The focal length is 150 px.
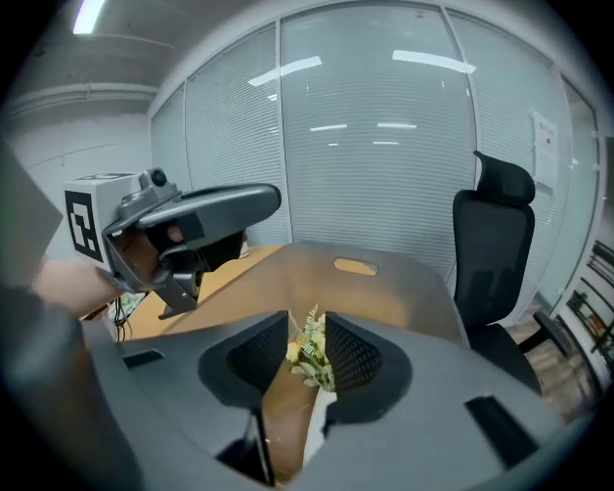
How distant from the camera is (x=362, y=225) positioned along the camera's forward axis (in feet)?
2.636

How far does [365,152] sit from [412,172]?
0.854 ft

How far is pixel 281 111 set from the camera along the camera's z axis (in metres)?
0.674

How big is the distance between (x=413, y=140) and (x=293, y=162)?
651mm

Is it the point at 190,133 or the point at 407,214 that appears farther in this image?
the point at 190,133

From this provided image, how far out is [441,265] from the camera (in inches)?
27.62

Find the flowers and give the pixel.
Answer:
(310, 357)

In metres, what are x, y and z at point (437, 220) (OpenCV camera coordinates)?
(0.700, -0.130, 0.631)

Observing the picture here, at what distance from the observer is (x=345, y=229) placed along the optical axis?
848 millimetres

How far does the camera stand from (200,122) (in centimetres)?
86.4

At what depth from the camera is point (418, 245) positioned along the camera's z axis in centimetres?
72.2

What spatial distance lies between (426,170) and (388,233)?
389 mm

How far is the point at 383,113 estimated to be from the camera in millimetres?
524

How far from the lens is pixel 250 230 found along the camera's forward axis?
1.093 metres

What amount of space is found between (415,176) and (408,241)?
352mm

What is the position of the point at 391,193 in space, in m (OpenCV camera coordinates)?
(0.438, -0.270, 0.677)

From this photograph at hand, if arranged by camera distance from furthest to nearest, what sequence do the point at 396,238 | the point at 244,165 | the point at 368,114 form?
the point at 244,165, the point at 396,238, the point at 368,114

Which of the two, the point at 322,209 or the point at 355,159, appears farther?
the point at 322,209
